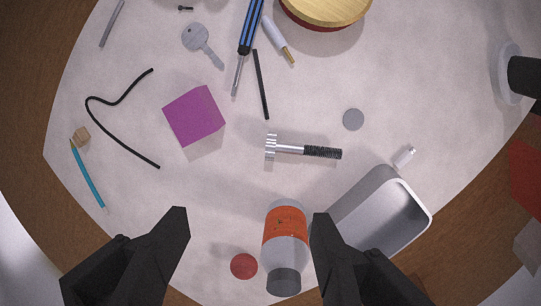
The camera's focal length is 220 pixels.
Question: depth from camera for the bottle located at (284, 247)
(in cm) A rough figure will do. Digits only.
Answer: 18

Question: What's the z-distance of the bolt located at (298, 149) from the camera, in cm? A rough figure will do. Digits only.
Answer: 21

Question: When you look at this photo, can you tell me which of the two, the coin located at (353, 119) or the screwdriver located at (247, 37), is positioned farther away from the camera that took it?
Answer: coin

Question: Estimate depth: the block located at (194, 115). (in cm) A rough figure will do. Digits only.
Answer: 19

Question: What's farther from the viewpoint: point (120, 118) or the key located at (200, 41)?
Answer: point (120, 118)

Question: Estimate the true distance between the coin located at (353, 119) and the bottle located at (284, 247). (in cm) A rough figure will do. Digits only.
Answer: 14

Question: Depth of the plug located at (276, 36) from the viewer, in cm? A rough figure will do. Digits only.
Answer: 18

